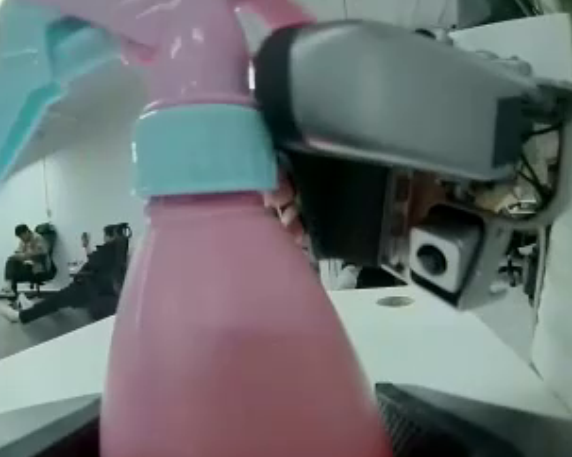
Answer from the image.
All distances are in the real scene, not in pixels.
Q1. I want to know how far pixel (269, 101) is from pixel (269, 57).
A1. 1.0 cm

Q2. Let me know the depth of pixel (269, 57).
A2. 6.1 cm

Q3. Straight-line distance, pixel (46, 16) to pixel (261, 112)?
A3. 8.9 cm

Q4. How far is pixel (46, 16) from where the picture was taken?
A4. 6.7 cm

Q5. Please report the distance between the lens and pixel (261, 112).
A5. 6.7 cm

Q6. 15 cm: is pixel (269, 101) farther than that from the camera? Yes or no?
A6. No

